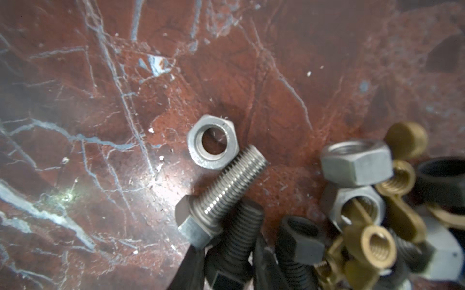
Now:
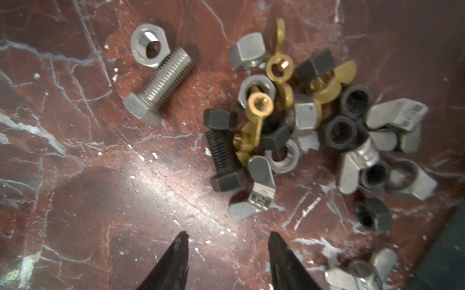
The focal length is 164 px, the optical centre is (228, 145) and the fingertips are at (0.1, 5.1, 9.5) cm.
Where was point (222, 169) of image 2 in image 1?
out of view
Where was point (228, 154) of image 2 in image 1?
[311, 288]
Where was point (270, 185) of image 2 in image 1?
out of view
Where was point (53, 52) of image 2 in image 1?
[86, 134]
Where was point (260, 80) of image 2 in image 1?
[369, 196]
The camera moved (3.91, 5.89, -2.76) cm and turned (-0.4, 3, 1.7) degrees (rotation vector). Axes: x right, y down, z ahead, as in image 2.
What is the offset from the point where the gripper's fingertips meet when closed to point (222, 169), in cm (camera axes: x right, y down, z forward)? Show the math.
Match in image 1: out of view, so can't triangulate
Depth: about 11.1 cm
Right of the camera = (x - centre x) * depth / focal length = (222 - 228) * 11.1 / 164 = -0.4 cm
Down from the camera = (y - centre y) * depth / focal length = (169 - 145) * 11.1 / 164 = 1.6 cm
From the fingertips = (right, down, depth) - fingertips = (-0.4, 1.6, 11.1) - (0.1, 5.1, 9.5) = (-0.5, -3.5, 1.6) cm
Would closing now pinch that exact spot? no
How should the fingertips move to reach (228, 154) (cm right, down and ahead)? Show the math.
Match in image 1: (311, 288)
Lens distortion: small
With the camera's turn undone = (311, 288) rotated by (0.4, -3, -1.7) degrees = (304, 280)
Disparity in y = 280 - 154 = 126 px
Pixels from centre = 280 - 145 = 135 px
Depth = (focal length * move down - pixels from centre * move ahead) / disparity = (164 * 5.89 - 135 * (-2.76)) / 126 = (965.96 - (-372.6)) / 126 = 1338.56 / 126 = 10.6 cm
Right of the camera = (x - centre x) * depth / focal length = (228 - 228) * 10.6 / 164 = 0.0 cm
Down from the camera = (y - centre y) * depth / focal length = (154 - 145) * 10.6 / 164 = 0.6 cm
From the fingertips = (right, down, depth) - fingertips = (0.0, 0.6, 10.6) - (0.1, 5.1, 9.5) = (-0.1, -4.5, 1.1) cm
Would closing now pinch that exact spot? no
